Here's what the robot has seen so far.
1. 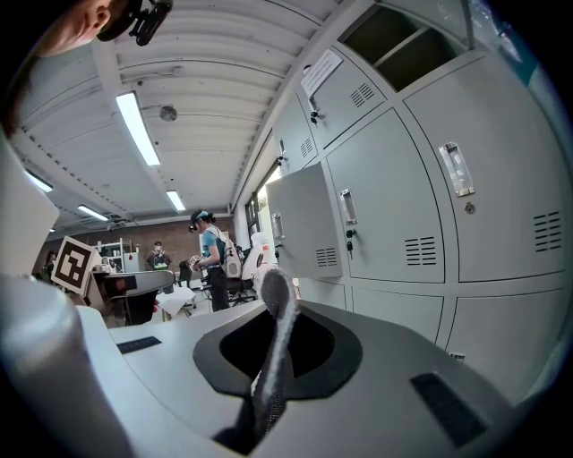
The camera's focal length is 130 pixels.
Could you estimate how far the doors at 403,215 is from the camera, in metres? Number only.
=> 0.25
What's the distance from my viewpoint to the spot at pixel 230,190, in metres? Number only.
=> 3.54
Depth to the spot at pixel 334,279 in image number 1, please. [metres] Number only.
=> 0.46
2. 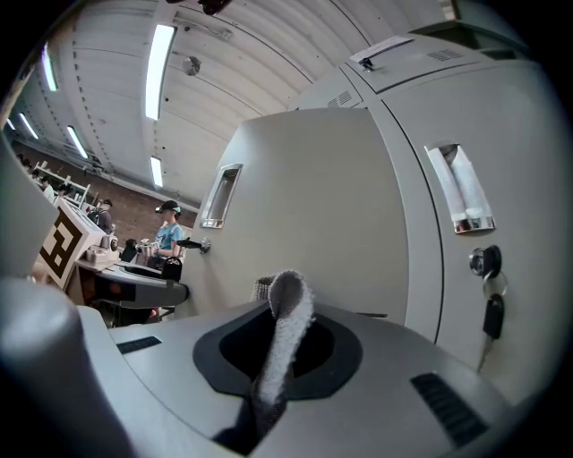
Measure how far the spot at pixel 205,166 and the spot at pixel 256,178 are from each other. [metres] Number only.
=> 3.03
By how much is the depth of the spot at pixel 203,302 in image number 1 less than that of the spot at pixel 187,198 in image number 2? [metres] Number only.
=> 0.97
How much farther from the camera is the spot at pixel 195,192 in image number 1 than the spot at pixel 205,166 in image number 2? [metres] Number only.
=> 0.75
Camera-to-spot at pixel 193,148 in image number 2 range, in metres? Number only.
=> 1.92
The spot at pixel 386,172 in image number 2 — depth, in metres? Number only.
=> 0.13
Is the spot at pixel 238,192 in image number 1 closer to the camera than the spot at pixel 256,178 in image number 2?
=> No.
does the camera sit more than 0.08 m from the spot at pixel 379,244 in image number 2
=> Yes.
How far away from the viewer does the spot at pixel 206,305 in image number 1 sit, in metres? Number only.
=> 2.55
